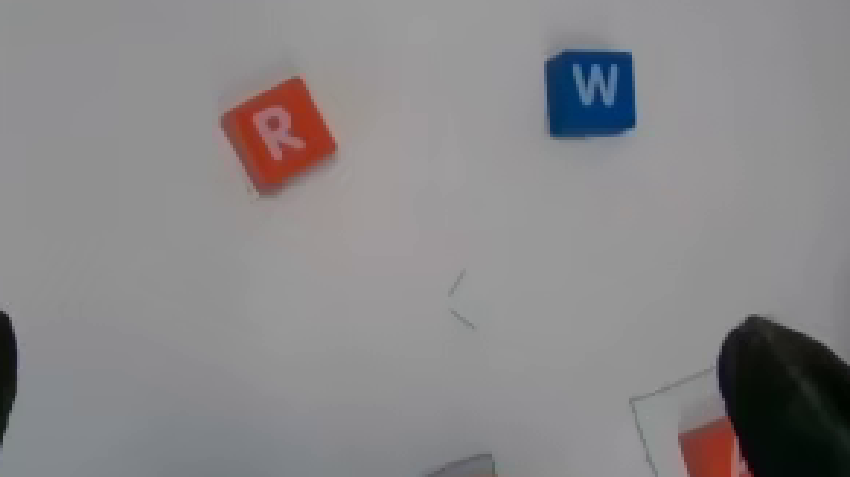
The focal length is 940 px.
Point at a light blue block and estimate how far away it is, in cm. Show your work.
Position in the image: (586, 74)
Opposite edges: (548, 94), (633, 94)
Span in pixels = 633 − 548 = 85 px
Physical span ≈ 3.3 cm
Distance = focal length × physical span ÷ span in pixels = 940 × 3.3 ÷ 85 = 36.5 cm
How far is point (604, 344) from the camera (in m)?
0.377
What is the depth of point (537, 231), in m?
0.369
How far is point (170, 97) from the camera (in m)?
0.331
